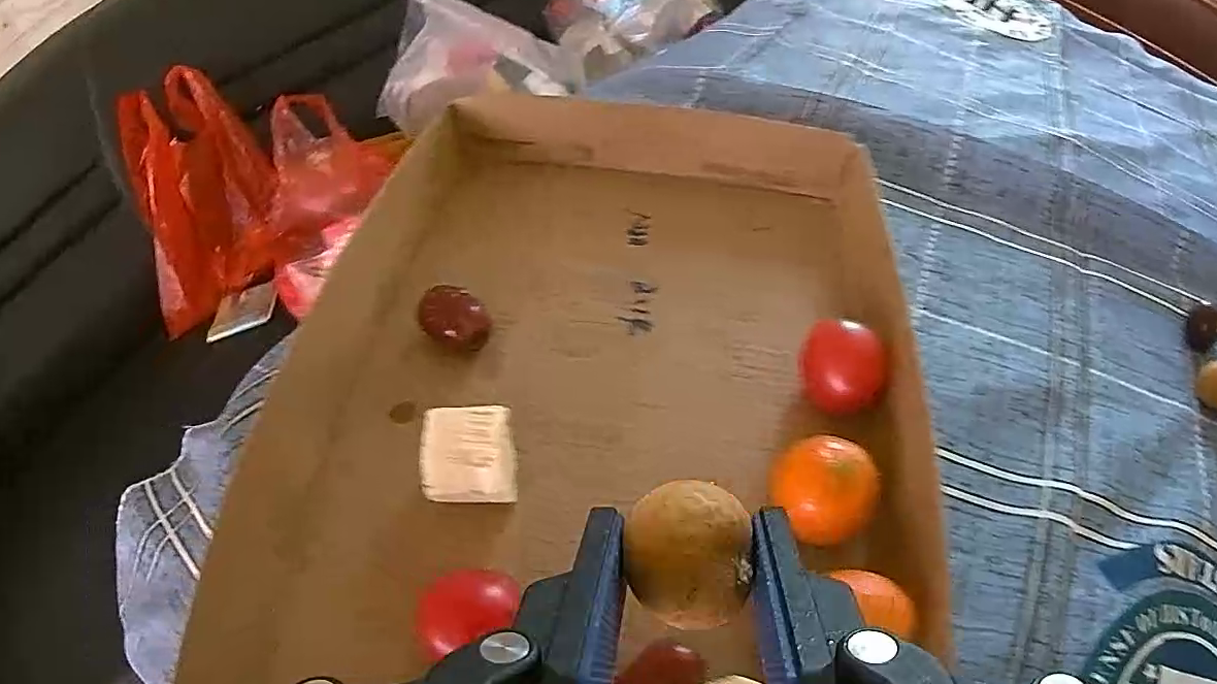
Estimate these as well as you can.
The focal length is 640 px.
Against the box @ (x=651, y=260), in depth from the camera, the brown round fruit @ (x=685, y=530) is closer.
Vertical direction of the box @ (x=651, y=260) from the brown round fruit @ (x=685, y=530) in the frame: up
